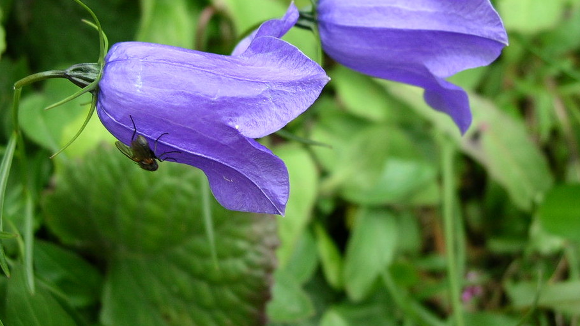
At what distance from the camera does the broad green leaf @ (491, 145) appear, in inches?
6.1 inches.
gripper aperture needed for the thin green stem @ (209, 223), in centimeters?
0.1 centimeters.
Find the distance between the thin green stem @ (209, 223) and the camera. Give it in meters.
0.107 meters.
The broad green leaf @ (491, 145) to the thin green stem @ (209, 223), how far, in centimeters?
6.9 centimeters.
